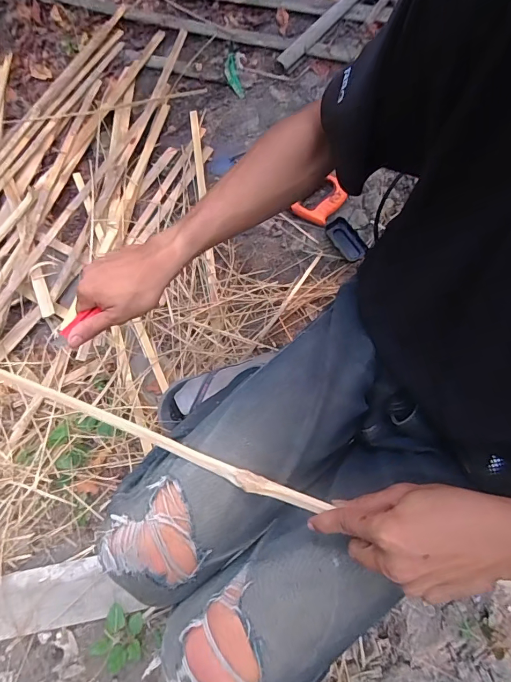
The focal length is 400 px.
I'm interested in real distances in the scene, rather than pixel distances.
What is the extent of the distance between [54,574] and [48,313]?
0.517 meters

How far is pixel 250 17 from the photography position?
3.332 ft

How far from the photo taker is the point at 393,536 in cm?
29.7

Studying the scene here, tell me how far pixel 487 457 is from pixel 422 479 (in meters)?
0.067

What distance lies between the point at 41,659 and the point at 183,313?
0.703 metres

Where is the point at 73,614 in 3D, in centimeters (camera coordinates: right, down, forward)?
(-34.1, 51.1, 75.1)

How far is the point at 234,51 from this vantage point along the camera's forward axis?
99.6cm

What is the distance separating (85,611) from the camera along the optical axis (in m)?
0.751

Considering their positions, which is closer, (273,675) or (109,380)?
(273,675)

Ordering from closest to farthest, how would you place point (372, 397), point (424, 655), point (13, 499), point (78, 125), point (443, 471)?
1. point (443, 471)
2. point (372, 397)
3. point (424, 655)
4. point (13, 499)
5. point (78, 125)

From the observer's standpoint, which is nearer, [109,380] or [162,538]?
[162,538]

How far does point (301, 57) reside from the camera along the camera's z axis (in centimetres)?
96.8

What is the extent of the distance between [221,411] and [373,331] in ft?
0.632

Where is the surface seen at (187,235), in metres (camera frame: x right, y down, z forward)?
(-0.077, -0.118, 0.455)

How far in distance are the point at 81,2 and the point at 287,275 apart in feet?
3.024

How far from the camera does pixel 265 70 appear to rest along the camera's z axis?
0.980 metres

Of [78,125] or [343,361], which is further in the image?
[78,125]

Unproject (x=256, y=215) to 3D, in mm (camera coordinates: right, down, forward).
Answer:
(1, -146, 475)

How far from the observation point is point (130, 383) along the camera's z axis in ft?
2.724

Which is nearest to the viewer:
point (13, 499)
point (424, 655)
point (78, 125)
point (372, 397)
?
point (372, 397)

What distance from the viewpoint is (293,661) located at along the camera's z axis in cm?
33.8

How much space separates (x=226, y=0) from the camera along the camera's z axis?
1037 millimetres

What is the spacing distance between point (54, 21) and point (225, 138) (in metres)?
0.575
